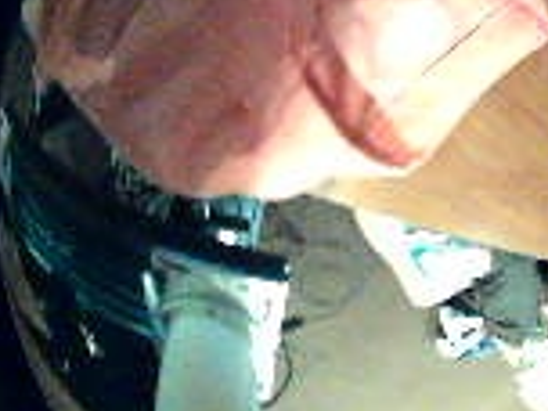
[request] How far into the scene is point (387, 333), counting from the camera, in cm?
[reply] 121.7cm
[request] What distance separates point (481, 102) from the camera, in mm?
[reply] 135mm
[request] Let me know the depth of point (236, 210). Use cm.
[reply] 67.4cm
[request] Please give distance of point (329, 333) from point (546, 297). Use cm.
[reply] 96.8cm
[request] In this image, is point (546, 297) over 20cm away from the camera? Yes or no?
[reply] yes
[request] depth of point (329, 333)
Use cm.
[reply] 123.5cm
